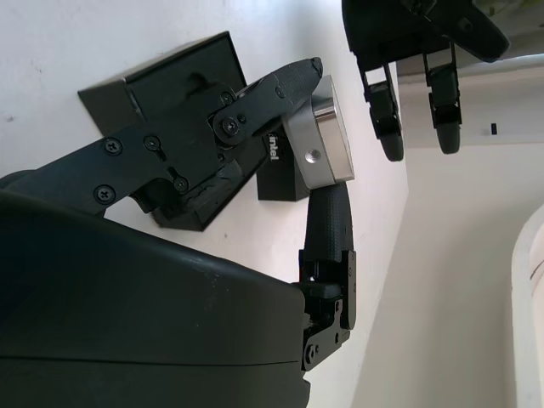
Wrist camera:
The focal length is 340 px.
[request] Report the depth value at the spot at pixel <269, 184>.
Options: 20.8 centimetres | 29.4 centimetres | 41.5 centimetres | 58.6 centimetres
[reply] 29.4 centimetres
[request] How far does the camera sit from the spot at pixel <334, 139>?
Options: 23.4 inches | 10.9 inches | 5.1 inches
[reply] 5.1 inches
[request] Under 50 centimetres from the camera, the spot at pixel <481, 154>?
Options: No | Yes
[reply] No
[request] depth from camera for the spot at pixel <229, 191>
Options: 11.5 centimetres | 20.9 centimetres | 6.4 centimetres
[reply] 20.9 centimetres
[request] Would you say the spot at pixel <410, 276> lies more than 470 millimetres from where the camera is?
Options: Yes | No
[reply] Yes
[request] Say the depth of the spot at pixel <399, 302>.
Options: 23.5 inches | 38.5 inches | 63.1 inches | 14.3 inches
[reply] 38.5 inches
